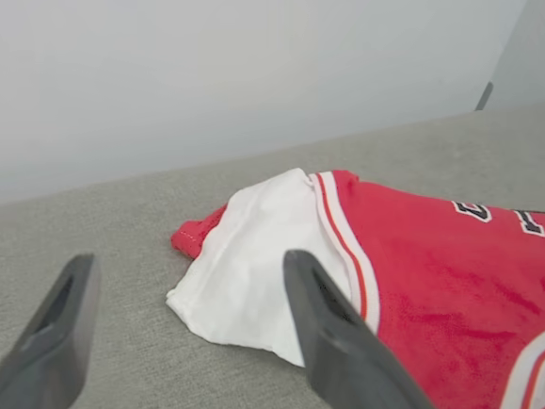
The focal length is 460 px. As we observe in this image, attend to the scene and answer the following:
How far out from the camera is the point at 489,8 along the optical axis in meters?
0.68

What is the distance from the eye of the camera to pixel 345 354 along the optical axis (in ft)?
0.26

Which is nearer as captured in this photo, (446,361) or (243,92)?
(446,361)

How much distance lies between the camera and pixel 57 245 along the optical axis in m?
0.33

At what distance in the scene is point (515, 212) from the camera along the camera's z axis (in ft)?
1.13

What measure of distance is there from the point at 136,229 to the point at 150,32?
21.8 cm

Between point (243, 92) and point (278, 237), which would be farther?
point (243, 92)

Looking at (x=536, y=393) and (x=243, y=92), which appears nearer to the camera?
(x=536, y=393)

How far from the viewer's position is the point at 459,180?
17.51 inches

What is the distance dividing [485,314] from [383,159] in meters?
0.20

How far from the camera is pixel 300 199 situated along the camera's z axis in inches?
12.99

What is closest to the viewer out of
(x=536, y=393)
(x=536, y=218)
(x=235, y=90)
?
(x=536, y=393)

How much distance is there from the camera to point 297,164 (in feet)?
1.46

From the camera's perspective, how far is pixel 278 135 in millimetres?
623

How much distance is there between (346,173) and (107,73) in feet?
0.87

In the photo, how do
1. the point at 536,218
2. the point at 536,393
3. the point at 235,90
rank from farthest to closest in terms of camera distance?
1. the point at 235,90
2. the point at 536,218
3. the point at 536,393

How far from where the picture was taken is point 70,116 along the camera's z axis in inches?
18.08

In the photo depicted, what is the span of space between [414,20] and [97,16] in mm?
404

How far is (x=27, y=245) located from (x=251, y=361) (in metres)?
0.19

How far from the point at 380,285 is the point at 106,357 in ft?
0.56

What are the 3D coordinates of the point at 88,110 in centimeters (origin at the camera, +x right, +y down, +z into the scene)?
(-19.4, -9.9, 46.6)

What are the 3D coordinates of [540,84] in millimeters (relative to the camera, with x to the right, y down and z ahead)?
(459, -208, 869)

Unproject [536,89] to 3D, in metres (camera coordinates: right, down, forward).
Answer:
(0.453, -0.200, 0.869)
